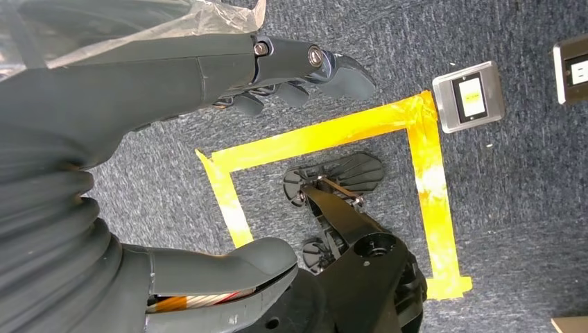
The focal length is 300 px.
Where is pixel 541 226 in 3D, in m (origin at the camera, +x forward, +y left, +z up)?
(0.669, -0.557, -0.130)

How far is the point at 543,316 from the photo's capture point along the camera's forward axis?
2.409 ft

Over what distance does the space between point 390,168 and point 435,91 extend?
0.625ft

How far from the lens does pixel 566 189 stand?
0.635 meters

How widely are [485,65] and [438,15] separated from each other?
0.447 feet

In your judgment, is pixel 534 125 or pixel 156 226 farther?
pixel 156 226

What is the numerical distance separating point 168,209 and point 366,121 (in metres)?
0.605

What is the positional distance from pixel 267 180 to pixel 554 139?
632 mm

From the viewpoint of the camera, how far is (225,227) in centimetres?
85.6

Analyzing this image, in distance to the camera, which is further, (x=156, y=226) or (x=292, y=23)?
(x=156, y=226)

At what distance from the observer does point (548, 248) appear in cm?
68.1

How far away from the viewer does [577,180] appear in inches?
24.63

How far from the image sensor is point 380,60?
2.068 feet

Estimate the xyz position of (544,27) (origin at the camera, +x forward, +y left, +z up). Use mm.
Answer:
(558, -471, 265)

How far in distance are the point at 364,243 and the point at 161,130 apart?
645 mm

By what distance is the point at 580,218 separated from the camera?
64.7 cm

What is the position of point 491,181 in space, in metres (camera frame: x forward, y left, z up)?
(0.660, -0.439, -0.028)

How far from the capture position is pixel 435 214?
71.0 centimetres

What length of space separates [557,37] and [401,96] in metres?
0.292

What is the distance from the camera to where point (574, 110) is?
589 mm

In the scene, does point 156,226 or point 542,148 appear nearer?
point 542,148
